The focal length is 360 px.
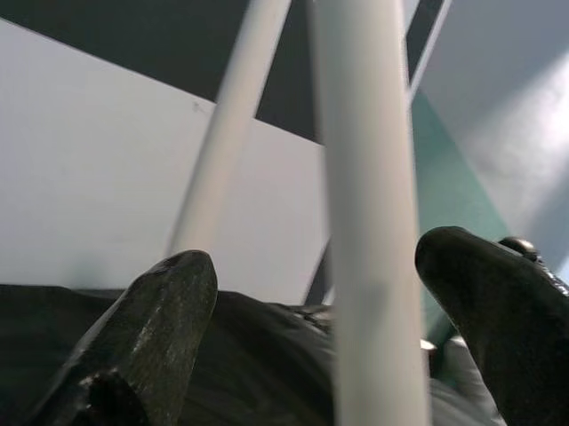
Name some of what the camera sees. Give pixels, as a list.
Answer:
- white leg [364, 222]

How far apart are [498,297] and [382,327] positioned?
0.049 m

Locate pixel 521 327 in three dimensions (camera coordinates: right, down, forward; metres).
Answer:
(0.043, 0.021, 0.066)

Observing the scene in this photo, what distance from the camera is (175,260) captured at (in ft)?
0.293

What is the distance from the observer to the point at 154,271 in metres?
0.080

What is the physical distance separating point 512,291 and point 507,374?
0.015 m

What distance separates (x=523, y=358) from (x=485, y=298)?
15 millimetres

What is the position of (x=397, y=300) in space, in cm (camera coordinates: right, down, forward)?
(3.6, 2.8, 11.7)

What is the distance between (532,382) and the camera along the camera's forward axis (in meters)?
0.061

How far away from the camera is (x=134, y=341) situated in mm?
60

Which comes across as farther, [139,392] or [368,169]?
[368,169]

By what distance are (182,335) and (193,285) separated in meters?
0.013

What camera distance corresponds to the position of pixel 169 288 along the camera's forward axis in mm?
73

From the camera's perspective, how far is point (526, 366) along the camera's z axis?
6.3cm

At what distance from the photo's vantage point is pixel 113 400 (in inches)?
2.19

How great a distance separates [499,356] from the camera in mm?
68
